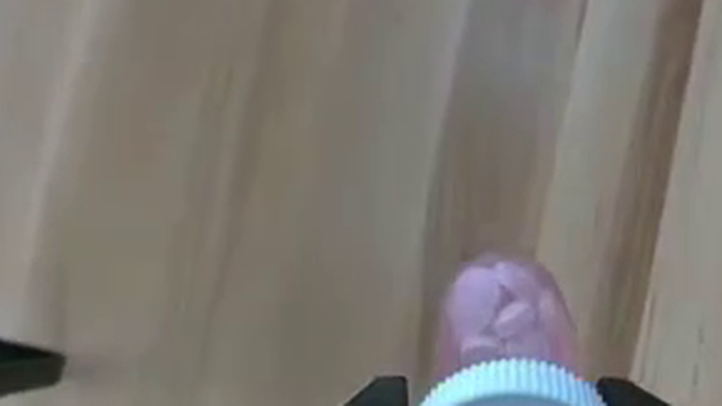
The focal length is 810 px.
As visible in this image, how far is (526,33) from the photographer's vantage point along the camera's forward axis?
30.6cm

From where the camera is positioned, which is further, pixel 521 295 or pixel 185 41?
pixel 185 41

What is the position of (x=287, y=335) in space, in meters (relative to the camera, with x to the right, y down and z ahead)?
(-0.026, 0.049, 0.296)

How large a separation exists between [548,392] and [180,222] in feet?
0.766

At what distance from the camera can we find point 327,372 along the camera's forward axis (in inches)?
11.57

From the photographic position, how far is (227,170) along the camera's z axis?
0.998 ft

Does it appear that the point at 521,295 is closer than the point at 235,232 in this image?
Yes

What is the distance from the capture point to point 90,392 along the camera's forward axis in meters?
0.296

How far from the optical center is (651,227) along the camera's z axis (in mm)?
296

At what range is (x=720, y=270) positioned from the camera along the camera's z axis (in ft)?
0.961

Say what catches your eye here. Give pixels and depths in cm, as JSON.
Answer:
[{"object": "pink medicine bottle", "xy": [506, 312], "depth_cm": 12.1}]

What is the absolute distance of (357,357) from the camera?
0.966 feet

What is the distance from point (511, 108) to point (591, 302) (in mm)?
79

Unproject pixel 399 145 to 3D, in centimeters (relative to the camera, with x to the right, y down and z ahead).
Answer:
(1.5, -2.1, 30.3)

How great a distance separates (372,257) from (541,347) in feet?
0.630

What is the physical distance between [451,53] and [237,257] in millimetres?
110

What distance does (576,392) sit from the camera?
8.7cm

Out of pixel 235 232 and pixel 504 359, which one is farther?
pixel 235 232
